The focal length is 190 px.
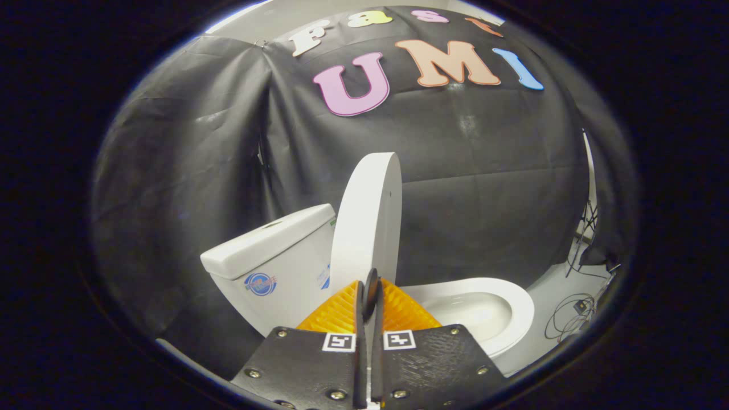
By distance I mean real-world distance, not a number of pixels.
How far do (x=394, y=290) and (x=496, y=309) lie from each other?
16.11 inches

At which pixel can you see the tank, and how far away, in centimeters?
[273,259], 24.0 centimeters

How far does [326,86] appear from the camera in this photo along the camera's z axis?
620 millimetres

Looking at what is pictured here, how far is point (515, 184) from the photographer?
0.50 metres

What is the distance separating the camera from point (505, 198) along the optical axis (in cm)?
52.3

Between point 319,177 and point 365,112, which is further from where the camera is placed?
point 319,177

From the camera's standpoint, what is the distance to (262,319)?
0.627ft

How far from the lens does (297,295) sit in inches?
10.36

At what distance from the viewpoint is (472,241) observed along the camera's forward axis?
1.965ft

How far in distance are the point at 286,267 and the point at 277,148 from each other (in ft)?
2.01

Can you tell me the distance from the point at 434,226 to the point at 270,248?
1.792 feet

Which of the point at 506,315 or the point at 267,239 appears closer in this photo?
the point at 267,239

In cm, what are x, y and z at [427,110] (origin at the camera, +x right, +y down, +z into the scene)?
(20.5, -40.9, 53.9)

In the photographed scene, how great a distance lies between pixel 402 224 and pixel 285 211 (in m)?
0.44

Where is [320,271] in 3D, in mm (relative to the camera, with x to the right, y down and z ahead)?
(-93, 131, 336)

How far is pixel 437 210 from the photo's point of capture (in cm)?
61.9

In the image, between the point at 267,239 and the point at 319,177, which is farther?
the point at 319,177

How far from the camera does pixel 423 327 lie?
0.252 feet

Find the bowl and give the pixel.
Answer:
(484, 310)
